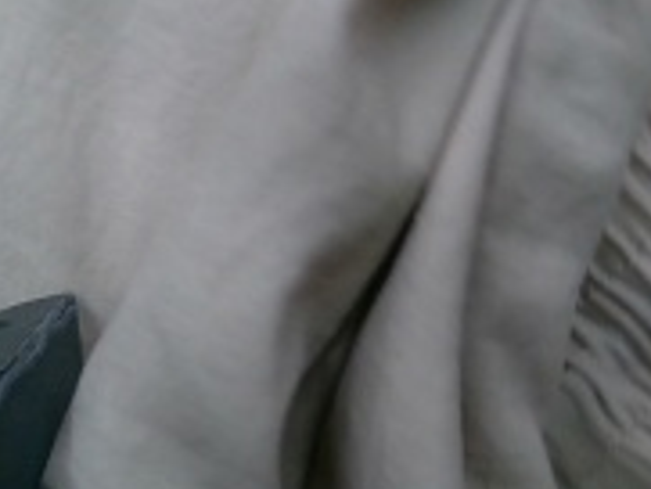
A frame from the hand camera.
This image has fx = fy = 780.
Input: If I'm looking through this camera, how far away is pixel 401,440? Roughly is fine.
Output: The depth is 8 centimeters.
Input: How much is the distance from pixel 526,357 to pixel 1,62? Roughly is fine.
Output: ~8 centimeters
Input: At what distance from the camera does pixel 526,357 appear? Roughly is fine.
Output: Close to 9 centimeters.
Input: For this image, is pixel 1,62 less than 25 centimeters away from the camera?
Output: yes
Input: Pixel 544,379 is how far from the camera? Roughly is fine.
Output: Estimated at 10 centimeters.
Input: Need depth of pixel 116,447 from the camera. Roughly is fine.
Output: Its depth is about 8 centimeters.
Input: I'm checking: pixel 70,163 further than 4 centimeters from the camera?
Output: yes
